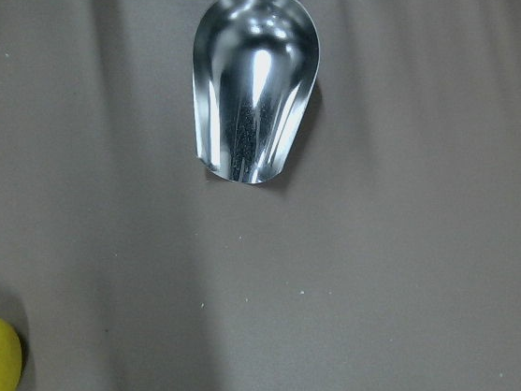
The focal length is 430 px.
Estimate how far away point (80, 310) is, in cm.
35.0
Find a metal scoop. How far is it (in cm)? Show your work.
Pixel: (256, 56)
Edges: (193, 75), (314, 79)
Size in the image = sqrt((314 - 193)^2 + (79 - 75)^2) = 121 px
Real size: about 9.4 cm
Distance from the camera = focal length * real size / size in the image = 430 * 9.4 / 121 = 33.4 cm
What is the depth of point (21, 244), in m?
0.351
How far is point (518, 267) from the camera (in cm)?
36.6
